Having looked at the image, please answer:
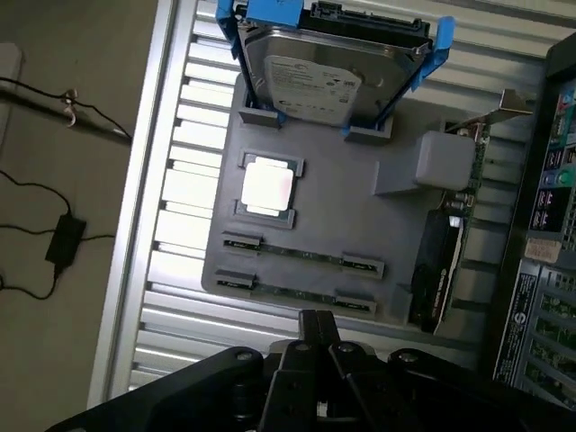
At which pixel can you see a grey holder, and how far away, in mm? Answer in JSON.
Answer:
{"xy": [359, 216], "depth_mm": 324}

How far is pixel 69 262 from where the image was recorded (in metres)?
1.189

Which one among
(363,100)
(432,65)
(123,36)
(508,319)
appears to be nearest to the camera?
(432,65)

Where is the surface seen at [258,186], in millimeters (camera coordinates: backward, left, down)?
(-311, 25, -29)

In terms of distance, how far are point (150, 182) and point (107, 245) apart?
991 mm

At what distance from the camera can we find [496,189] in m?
0.331

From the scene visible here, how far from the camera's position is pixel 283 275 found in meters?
0.327

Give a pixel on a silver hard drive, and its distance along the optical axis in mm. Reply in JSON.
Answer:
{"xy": [315, 76], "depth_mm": 219}

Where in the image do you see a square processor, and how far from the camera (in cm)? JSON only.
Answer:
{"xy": [267, 188], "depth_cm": 31.1}

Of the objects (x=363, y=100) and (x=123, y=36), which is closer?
(x=363, y=100)

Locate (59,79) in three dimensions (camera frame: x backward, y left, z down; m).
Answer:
(-1.188, 0.771, -0.477)

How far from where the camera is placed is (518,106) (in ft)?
0.668

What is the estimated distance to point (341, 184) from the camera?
0.324 metres

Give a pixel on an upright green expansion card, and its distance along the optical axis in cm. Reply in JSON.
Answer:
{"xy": [445, 243], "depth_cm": 25.4}

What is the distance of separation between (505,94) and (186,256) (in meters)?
0.281

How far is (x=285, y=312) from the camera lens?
1.107ft

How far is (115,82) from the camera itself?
117.9 centimetres

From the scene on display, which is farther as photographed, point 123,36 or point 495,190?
point 123,36

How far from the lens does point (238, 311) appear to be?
338mm

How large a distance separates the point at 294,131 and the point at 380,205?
103 millimetres

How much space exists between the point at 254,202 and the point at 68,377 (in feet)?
4.252
